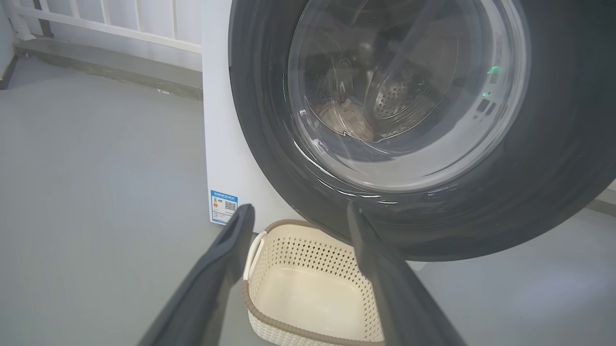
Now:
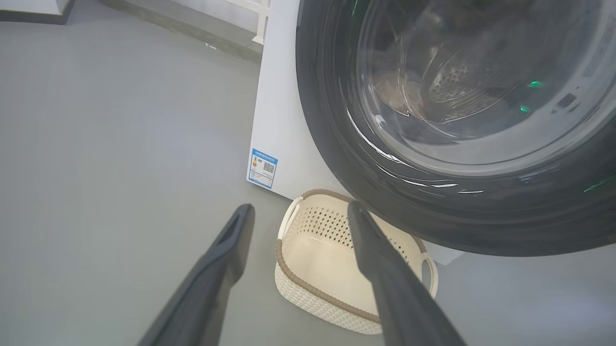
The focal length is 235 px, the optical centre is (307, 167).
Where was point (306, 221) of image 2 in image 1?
[276, 253]
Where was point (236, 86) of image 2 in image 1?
[192, 128]
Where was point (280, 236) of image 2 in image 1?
[245, 277]
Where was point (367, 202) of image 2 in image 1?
[327, 226]
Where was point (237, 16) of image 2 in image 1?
[186, 60]
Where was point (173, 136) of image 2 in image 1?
[129, 188]
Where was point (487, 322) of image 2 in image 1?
[469, 320]
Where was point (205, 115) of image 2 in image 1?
[162, 161]
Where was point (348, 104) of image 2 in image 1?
[292, 135]
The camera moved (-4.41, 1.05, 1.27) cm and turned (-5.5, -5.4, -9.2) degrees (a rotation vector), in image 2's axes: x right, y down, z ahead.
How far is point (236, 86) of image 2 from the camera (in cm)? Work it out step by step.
In image 1: (192, 128)
Lens distortion: small
Without the rotation = (192, 128) rotated by (5.5, 5.4, 9.2) degrees = (225, 90)
Shift in x = 225 − 236 = -11 px
Pixels from centre = 225 − 307 = -82 px
Depth = (focal length × move right − pixels from centre × move ahead) ÷ shift = (235 × (-4.41) − (-82) × 1.27) ÷ (-11) = (-1036.35 − (-104.14)) ÷ (-11) = -932.21 ÷ (-11) = 84.7 cm
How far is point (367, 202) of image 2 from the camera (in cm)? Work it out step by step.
In image 1: (327, 226)
Lens distortion: small
Without the rotation = (327, 226) rotated by (5.5, 5.4, 9.2) degrees = (341, 207)
Shift in x = 341 − 367 = -26 px
Pixels from centre = 341 − 307 = 34 px
Depth = (focal length × move right − pixels from centre × move ahead) ÷ shift = (235 × (-4.41) − 34 × 1.27) ÷ (-26) = (-1036.35 − 43.18) ÷ (-26) = -1079.53 ÷ (-26) = 41.5 cm
